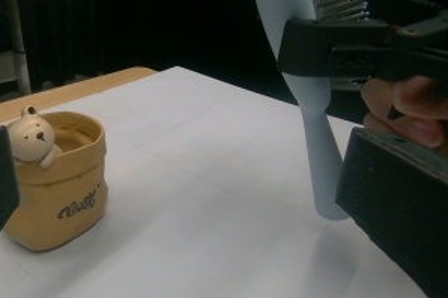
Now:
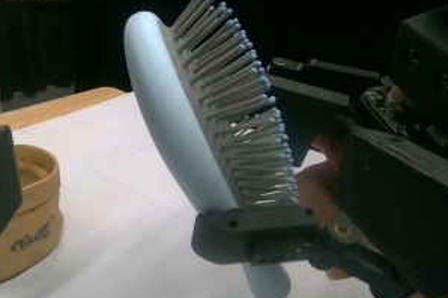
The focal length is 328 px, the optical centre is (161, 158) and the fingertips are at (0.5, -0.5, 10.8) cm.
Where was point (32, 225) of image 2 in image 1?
[78, 192]
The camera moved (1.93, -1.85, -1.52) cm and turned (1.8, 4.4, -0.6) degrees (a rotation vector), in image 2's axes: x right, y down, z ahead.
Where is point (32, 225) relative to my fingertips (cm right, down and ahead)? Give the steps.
Same point in image 1: (78, 192)
Lens distortion: small
Without the rotation = (78, 192) rotated by (-1.8, -4.4, 0.6) degrees = (50, 202)
Disparity in y = 202 − 225 = -23 px
Pixels from centre = 202 − 158 = 44 px
Depth = (focal length × move down − pixels from centre × move ahead) / disparity = (328 × (-1.85) − 44 × (-1.52)) / (-23) = (-606.8 − (-66.88)) / (-23) = -539.92 / (-23) = 23.5 cm
Right of the camera = (x − centre x) × depth / focal length = (32 − 161) × 23.5 / 328 = -9.2 cm
Down from the camera = (y − centre y) × depth / focal length = (225 − 158) × 23.5 / 328 = 4.8 cm
Offset = (right, down, depth) − fingertips = (-9.2, 4.8, 23.5) − (0.5, -0.5, 10.8) = (-9.7, 5.3, 12.7) cm
Would the fingertips close on that exact spot? no
